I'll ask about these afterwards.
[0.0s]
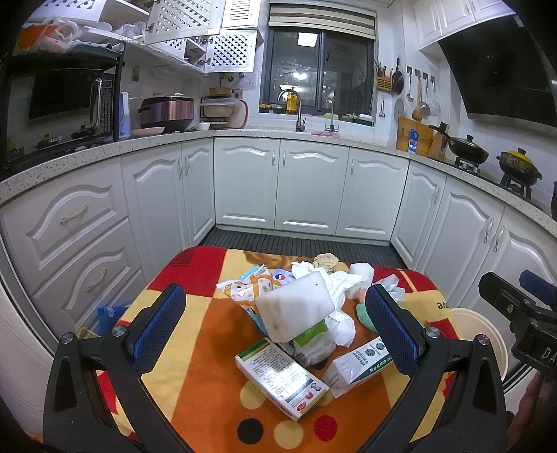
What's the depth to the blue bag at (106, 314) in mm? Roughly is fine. 444 mm from the camera.
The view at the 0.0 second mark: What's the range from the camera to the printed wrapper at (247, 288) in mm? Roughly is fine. Close to 238 mm.
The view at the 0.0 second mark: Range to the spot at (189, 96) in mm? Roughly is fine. I'd say 1467 mm.
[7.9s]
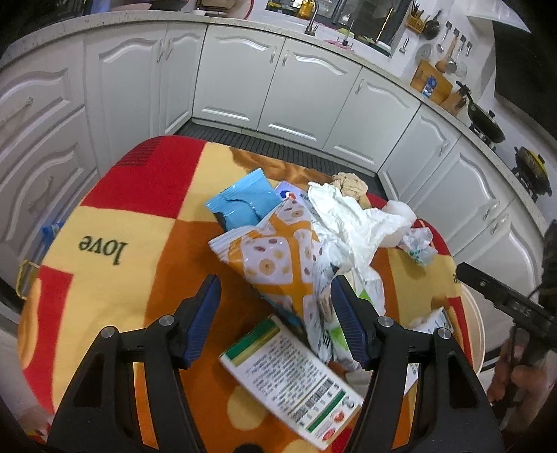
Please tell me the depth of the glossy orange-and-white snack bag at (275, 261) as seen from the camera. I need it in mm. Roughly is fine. Its depth is about 108 mm.
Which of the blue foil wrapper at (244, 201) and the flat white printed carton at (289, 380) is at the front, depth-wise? Pretty sure it's the flat white printed carton.
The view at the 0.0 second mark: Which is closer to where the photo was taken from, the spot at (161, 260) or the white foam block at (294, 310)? Closer: the white foam block at (294, 310)
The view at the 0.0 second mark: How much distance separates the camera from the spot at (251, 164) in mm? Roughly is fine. I'd say 1384 mm.
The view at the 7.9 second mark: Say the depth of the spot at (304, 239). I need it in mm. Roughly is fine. About 125 mm from the camera.
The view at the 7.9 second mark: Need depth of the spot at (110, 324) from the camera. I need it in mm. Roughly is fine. Close to 117 mm.
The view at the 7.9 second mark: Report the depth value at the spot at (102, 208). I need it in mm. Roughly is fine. The camera is 173 mm from the spot at (102, 208).
